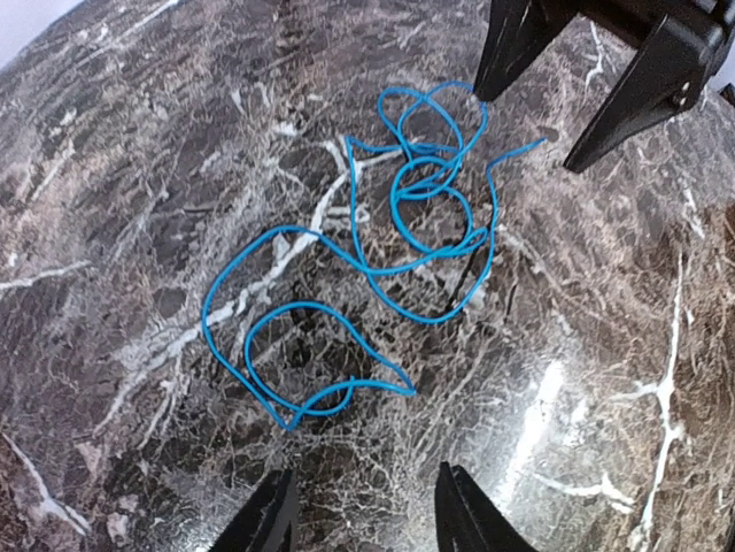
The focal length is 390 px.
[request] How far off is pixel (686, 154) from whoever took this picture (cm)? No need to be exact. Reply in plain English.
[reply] The scene depth at pixel (686, 154) is 25 cm.
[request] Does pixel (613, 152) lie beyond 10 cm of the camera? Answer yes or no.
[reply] Yes.
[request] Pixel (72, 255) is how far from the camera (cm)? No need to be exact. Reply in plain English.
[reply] Seen from the camera, pixel (72, 255) lies at a depth of 17 cm.
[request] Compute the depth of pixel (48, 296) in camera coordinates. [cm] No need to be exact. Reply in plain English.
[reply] The z-distance from the camera to pixel (48, 296) is 17 cm.
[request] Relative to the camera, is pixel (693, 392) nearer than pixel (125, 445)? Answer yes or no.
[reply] No.
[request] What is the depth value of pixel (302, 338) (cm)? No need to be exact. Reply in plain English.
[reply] The image puts pixel (302, 338) at a depth of 17 cm.
